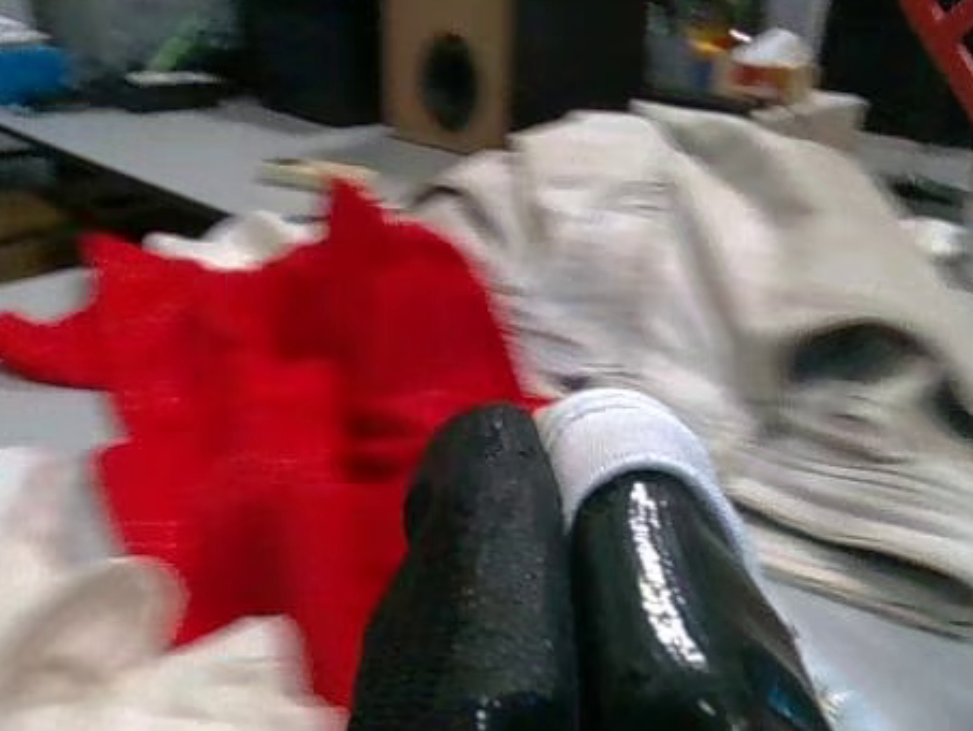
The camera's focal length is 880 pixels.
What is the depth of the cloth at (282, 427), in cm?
37.3
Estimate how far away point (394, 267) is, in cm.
40.4
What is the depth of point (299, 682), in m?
0.23
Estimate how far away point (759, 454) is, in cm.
38.6
